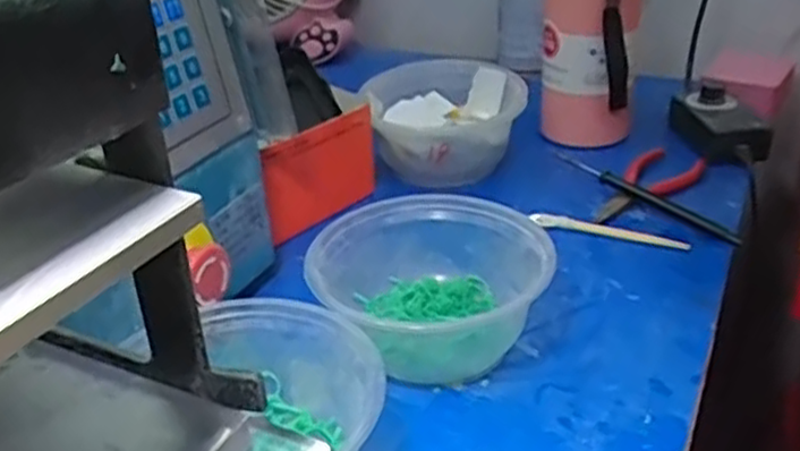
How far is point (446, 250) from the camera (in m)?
0.42
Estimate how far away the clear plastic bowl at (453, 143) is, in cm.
65.5
